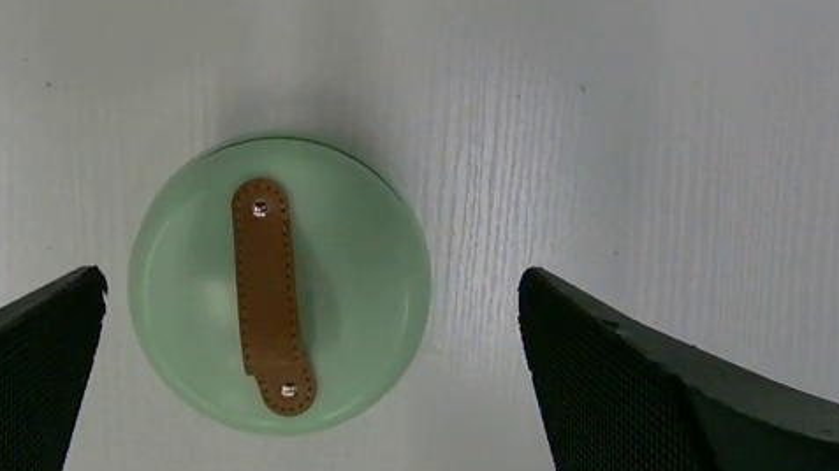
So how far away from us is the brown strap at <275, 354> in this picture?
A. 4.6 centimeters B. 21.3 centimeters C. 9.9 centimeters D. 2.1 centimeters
B
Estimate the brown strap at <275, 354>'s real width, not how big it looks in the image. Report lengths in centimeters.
1.8 centimeters
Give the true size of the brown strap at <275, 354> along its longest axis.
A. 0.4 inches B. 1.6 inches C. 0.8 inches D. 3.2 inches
D
